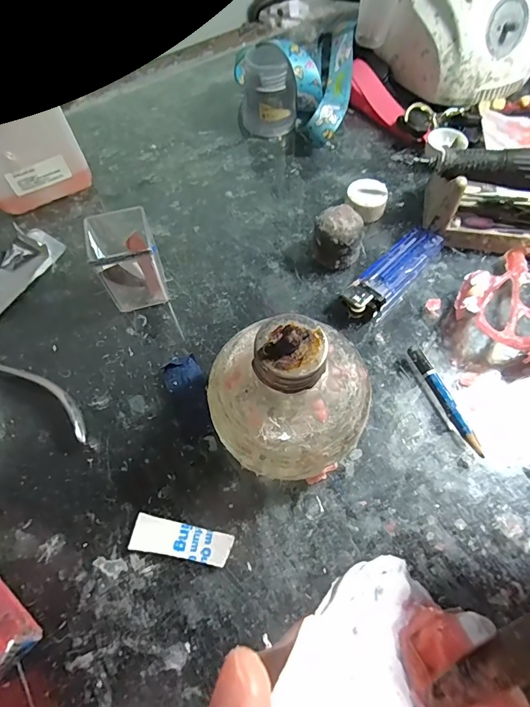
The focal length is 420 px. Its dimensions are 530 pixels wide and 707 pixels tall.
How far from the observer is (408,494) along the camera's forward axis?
20.6 cm

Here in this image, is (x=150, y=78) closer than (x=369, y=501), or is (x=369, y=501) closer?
(x=369, y=501)

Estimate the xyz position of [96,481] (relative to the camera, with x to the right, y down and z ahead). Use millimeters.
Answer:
(-86, 65, 213)

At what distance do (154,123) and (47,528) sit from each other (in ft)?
1.06

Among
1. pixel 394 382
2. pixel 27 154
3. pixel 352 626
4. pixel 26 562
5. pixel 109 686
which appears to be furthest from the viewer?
pixel 27 154

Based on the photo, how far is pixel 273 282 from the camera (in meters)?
0.28

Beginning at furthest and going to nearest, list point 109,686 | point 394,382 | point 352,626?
point 394,382, point 109,686, point 352,626

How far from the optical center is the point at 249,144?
0.34 meters

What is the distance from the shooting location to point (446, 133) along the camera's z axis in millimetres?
318

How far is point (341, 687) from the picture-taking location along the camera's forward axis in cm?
8.1

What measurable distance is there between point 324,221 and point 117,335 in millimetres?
145

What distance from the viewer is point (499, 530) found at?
0.20 m

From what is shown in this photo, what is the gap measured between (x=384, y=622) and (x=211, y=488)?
12.6 cm

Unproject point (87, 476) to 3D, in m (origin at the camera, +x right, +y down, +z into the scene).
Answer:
(-0.091, 0.063, 0.215)

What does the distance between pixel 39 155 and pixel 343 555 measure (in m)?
0.31

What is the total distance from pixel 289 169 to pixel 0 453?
0.27 m

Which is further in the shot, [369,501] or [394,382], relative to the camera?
[394,382]

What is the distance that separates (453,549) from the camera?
0.20 meters

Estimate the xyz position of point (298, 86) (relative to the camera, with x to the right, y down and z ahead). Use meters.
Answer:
(0.025, -0.202, 0.317)

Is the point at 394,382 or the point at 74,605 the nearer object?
the point at 74,605

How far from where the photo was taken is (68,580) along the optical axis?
0.19m

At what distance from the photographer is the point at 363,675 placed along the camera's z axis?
8.7 centimetres

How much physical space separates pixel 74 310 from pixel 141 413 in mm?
89
